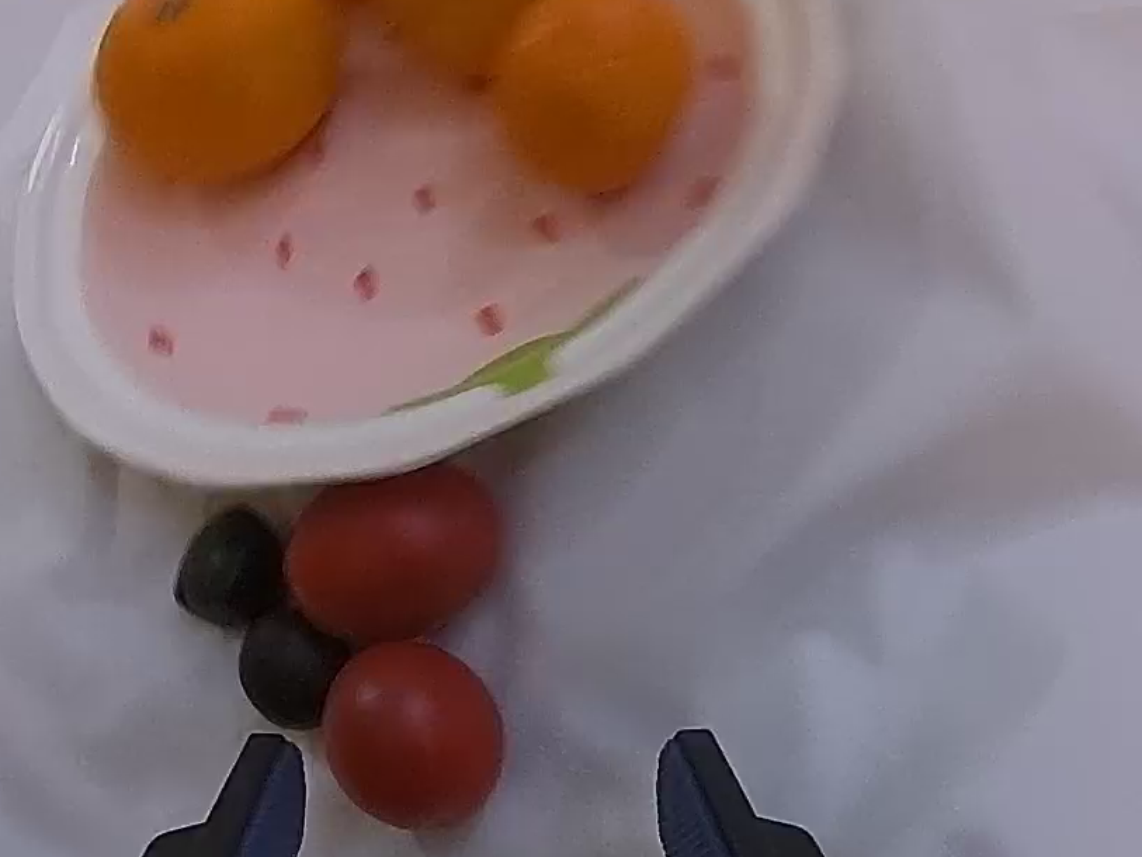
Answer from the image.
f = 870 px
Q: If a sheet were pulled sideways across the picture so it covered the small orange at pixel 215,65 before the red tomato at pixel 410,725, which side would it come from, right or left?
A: left
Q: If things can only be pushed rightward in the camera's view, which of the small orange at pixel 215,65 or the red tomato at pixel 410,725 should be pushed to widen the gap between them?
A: the red tomato
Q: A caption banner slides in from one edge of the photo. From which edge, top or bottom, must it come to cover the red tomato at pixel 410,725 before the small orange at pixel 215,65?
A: bottom
